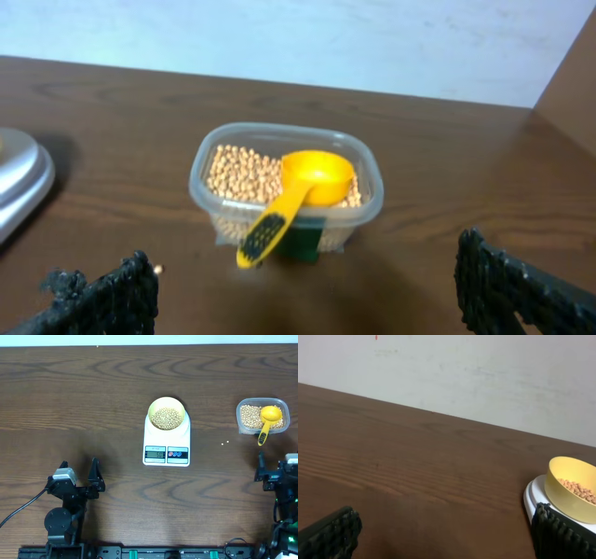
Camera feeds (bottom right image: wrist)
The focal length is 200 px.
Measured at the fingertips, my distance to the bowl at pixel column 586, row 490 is 34.6 centimetres.
